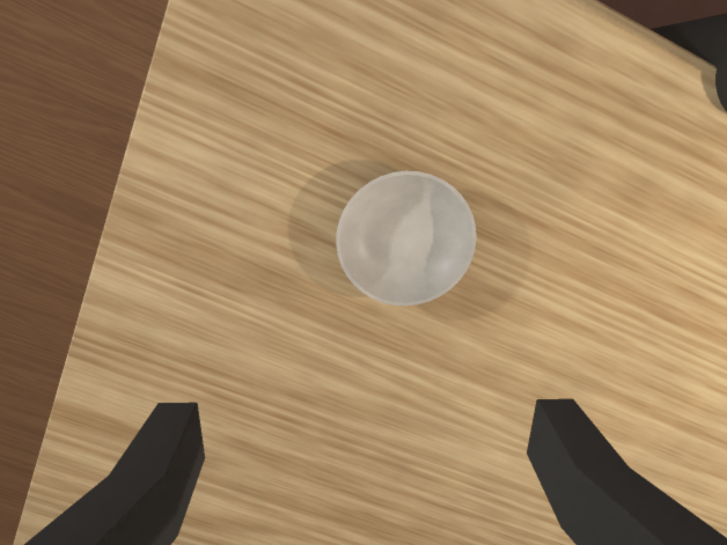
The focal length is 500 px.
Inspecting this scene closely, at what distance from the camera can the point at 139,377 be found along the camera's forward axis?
478 millimetres

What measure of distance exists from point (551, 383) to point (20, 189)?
55.77 inches

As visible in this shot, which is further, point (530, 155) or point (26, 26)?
point (26, 26)

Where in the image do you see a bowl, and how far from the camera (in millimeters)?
(405, 238), 430 millimeters

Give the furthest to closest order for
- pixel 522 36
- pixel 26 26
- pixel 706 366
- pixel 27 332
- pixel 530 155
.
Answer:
pixel 27 332 > pixel 26 26 > pixel 706 366 > pixel 530 155 > pixel 522 36

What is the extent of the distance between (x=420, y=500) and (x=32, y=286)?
1351mm

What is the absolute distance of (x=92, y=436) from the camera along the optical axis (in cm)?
50.0

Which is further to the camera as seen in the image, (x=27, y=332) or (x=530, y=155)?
(x=27, y=332)

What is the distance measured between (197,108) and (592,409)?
459mm

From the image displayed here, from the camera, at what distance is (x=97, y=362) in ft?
1.547

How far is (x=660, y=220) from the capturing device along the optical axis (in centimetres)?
43.2

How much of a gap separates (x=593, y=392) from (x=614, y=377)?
25 mm

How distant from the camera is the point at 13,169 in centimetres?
130.7

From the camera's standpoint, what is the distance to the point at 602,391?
0.491 meters

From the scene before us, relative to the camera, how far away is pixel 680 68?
15.35 inches

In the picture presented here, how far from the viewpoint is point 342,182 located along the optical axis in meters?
0.416

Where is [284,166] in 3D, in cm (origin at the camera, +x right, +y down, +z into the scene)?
(-6.5, -8.8, 41.1)

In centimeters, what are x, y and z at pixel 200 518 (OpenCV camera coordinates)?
(-17.5, 26.6, 53.9)
